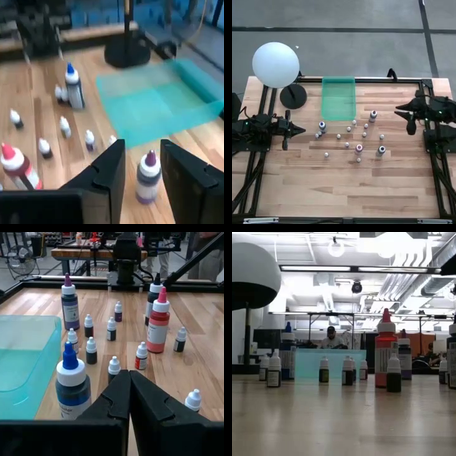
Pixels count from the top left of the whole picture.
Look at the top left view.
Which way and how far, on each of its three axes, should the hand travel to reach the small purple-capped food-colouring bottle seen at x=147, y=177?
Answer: right: 20 millimeters / down: 122 millimeters / forward: 128 millimeters
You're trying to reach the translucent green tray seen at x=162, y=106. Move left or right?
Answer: right
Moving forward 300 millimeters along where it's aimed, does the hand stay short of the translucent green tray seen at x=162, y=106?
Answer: yes
